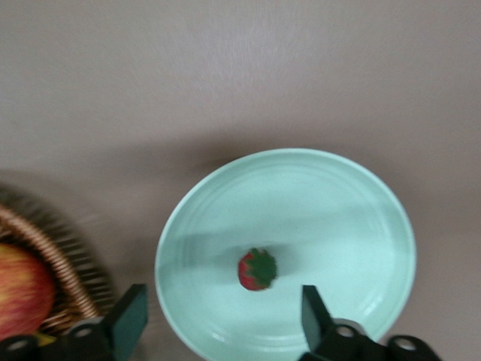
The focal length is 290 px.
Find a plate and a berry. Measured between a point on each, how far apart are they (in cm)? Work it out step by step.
Plate: at (353, 203), depth ~ 22.5 cm
Berry: at (257, 269), depth ~ 21.3 cm
Offset in the image plane ~ 8.9 cm
Depth offset = 22.5 - 21.3 = 1.2 cm
Distance = sqrt(offset in the image plane**2 + depth offset**2) = sqrt(8.9**2 + 1.2**2) = 9.0 cm
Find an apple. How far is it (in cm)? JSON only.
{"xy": [22, 289], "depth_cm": 18.6}
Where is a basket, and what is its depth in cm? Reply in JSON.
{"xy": [52, 248], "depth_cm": 19.9}
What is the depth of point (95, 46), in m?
0.20
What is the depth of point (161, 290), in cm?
21.9
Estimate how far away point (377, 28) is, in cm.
20.1
